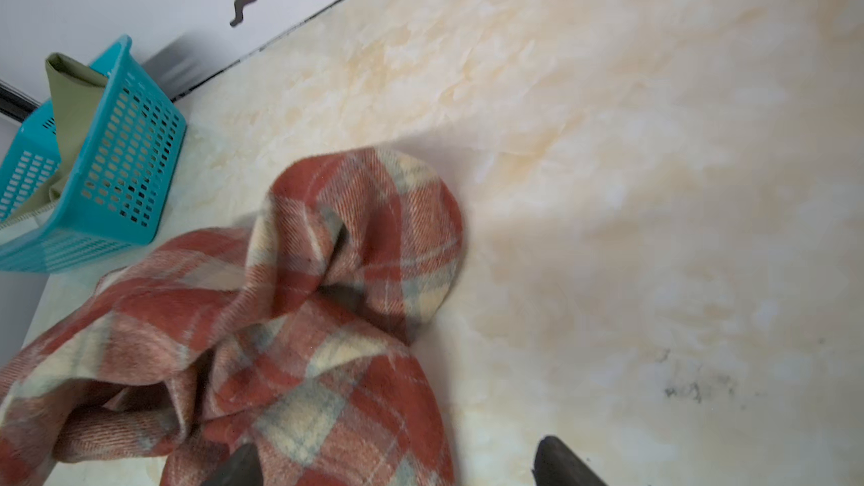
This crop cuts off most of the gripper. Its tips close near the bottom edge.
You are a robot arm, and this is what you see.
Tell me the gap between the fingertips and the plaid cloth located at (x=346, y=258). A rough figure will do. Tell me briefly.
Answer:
Something like 124 millimetres.
